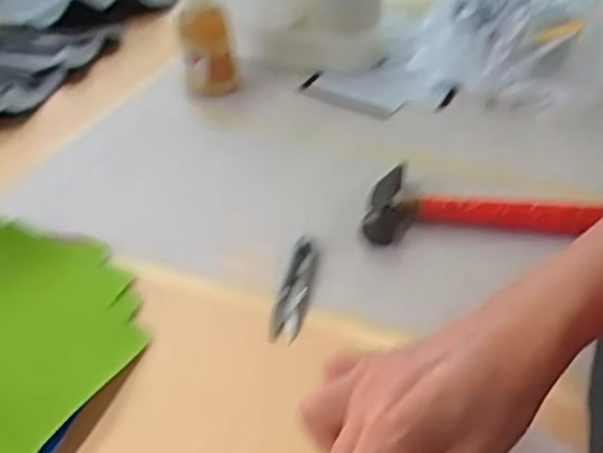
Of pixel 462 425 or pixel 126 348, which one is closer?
pixel 462 425

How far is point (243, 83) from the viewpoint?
747mm

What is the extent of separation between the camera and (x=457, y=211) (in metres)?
0.522

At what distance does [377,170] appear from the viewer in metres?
0.777

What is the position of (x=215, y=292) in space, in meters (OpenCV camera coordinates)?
(-0.067, 0.052, 0.495)

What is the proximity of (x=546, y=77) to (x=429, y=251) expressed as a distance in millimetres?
249

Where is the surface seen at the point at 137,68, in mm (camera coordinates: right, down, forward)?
(-206, -199, 807)

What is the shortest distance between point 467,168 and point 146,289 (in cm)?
33.0

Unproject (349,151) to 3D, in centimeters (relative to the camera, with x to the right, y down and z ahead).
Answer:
(5.8, -8.9, 75.3)

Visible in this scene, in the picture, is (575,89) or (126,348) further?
(575,89)

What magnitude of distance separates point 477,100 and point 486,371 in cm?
45.6

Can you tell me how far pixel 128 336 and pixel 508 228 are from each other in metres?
0.312

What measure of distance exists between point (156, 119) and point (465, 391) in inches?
25.02

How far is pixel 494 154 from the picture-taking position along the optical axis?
623mm

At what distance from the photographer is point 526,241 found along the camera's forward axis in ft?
1.679

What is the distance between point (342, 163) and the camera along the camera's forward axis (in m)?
0.779

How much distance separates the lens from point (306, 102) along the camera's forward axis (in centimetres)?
71.1

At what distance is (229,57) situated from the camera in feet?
2.346

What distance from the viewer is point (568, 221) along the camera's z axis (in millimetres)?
501

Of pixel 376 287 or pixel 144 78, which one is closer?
pixel 376 287

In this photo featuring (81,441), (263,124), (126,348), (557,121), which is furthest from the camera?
(263,124)

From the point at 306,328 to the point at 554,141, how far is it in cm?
35.8

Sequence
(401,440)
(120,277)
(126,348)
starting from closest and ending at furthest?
(401,440), (126,348), (120,277)
